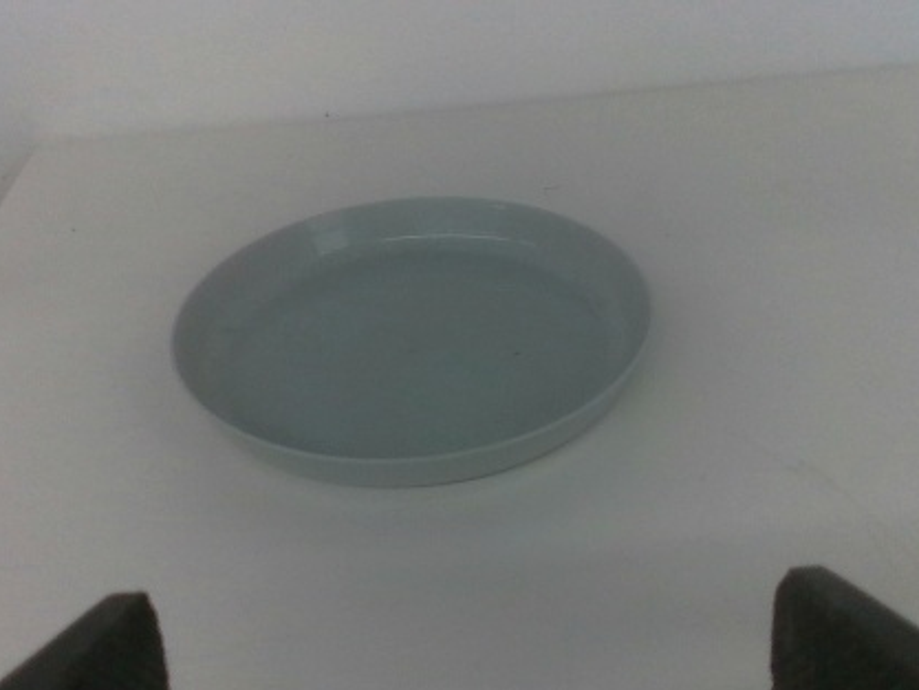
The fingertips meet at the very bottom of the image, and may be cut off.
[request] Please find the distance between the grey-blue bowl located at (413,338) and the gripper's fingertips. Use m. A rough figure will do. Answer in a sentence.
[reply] The distance separating the grey-blue bowl located at (413,338) from the fingertips is 0.29 meters.
